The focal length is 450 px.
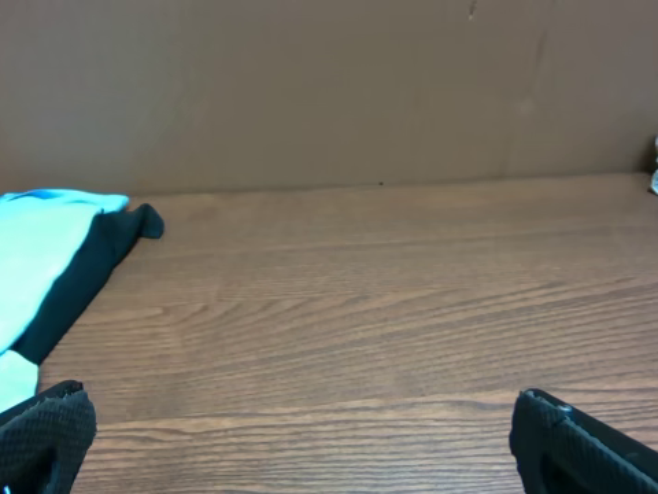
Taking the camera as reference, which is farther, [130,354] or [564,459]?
[130,354]

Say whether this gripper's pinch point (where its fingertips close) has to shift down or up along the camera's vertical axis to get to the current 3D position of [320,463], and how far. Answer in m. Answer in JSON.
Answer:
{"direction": "down", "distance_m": 0.095}

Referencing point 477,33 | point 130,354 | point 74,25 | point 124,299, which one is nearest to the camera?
point 130,354

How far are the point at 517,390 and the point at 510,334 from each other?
0.202 feet

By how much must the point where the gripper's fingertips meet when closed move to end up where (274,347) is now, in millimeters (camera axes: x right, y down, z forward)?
(-37, 45, 255)

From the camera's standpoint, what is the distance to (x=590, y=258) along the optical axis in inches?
18.61

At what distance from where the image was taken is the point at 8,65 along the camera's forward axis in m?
0.481

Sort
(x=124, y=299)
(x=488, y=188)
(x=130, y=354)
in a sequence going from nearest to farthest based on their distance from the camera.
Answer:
(x=130, y=354)
(x=124, y=299)
(x=488, y=188)

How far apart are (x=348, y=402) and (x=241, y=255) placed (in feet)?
0.710

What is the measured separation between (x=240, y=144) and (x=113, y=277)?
240 millimetres

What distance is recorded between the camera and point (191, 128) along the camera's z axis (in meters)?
0.552

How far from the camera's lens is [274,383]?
0.319 meters

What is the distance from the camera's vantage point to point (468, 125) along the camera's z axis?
604 millimetres

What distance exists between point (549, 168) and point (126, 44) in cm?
58.7

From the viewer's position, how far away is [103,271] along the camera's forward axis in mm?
421

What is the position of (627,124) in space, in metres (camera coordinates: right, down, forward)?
(0.416, -0.172, 0.643)

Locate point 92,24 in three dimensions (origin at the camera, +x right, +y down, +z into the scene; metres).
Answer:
(-0.258, -0.243, 0.468)

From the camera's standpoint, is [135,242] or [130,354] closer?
[130,354]

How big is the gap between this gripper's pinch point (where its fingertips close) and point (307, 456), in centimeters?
19.8

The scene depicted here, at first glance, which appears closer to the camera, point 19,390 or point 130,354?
point 19,390

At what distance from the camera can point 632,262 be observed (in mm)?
468

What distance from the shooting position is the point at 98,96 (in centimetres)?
51.4

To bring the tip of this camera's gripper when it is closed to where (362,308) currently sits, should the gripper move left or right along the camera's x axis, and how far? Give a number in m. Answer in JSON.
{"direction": "right", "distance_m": 0.036}

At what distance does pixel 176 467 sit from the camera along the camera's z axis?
259 millimetres

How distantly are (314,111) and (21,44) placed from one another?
340 millimetres

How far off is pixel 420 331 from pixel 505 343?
0.066 metres

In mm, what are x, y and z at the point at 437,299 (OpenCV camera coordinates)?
(97, 48, 407)
